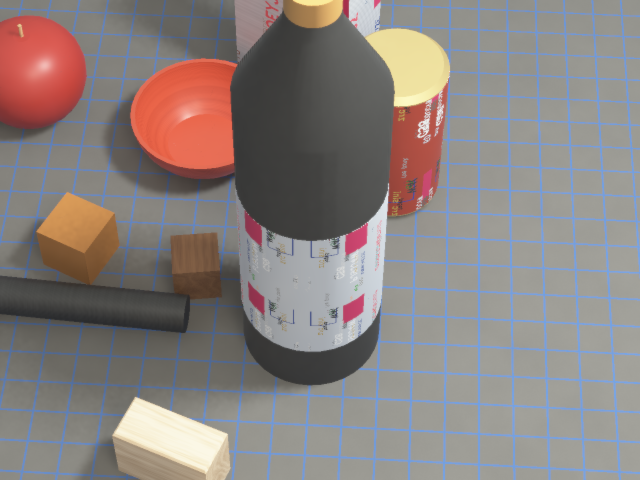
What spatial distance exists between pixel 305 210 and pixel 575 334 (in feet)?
0.838

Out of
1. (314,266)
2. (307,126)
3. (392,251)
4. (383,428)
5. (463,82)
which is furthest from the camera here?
(463,82)

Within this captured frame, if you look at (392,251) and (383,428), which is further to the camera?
(392,251)

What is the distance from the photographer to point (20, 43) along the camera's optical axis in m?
1.113

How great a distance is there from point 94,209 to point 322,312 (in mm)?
191

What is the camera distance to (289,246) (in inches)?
36.36

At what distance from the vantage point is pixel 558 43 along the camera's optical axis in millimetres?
1216

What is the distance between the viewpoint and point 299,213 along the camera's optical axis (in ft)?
2.942

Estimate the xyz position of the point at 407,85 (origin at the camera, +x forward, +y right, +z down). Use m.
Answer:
(1.028, 0.055, -0.096)

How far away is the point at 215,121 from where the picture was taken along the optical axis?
1164mm

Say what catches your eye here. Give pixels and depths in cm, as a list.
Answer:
- bowl (187, 118): 116.5 cm
- cube (196, 265): 105.8 cm

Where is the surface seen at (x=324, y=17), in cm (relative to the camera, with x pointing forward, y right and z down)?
(81.6, 0.2, -11.0)

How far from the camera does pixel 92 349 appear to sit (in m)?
1.056

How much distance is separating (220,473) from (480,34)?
16.33 inches

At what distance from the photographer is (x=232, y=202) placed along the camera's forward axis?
1.127 metres

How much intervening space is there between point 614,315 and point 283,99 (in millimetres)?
335

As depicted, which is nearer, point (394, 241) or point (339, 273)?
point (339, 273)

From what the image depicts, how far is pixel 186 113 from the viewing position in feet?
3.824
